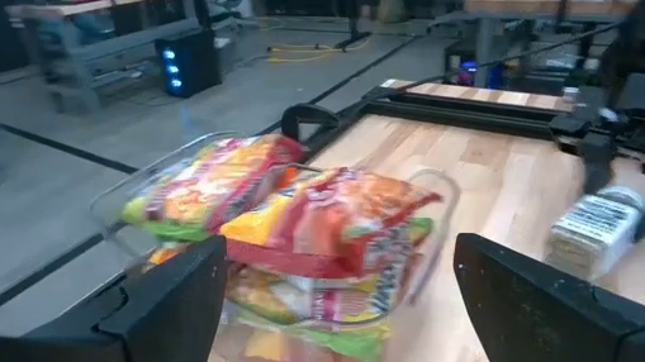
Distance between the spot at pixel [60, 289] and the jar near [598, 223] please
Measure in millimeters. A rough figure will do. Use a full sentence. As the crow flies, the spot at pixel [60, 289] to the jar near [598, 223] is 1872 mm.
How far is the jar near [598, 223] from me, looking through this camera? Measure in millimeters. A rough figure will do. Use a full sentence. Seen from the camera, the jar near [598, 223] lies at a depth of 351 mm.
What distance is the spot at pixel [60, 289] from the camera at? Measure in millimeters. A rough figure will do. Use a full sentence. The range from the camera to the spot at pixel [60, 289] is 1630 mm.
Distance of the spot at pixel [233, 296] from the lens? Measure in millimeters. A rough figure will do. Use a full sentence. From where the picture was taken, the spot at pixel [233, 296] is about 279 mm away.
